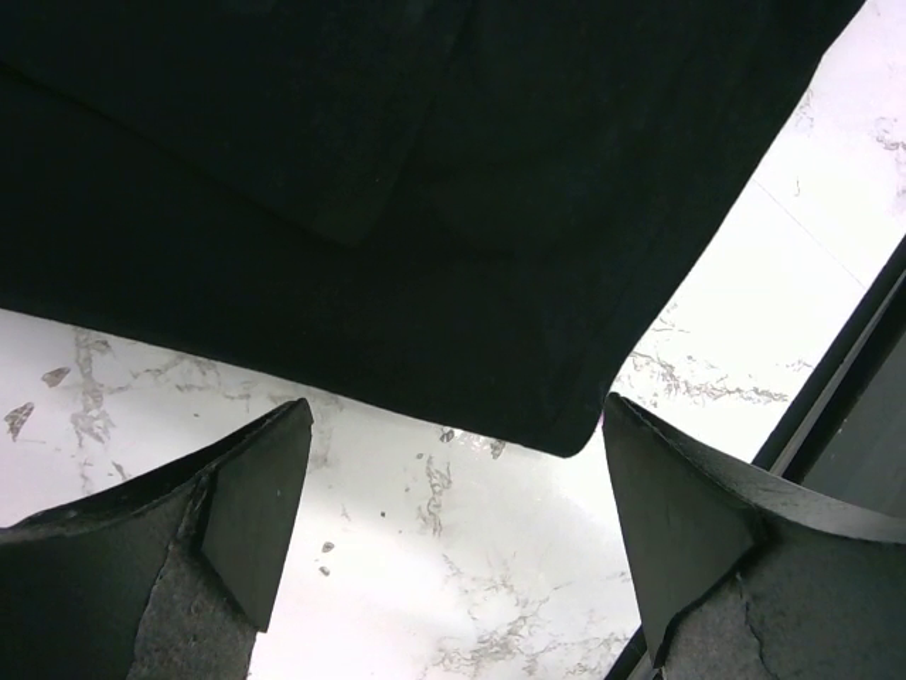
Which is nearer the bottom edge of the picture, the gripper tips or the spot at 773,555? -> the spot at 773,555
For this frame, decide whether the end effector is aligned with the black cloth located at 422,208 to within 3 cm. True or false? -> true
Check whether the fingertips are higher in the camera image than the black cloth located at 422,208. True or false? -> false
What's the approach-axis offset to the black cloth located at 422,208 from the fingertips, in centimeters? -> 9.5 cm
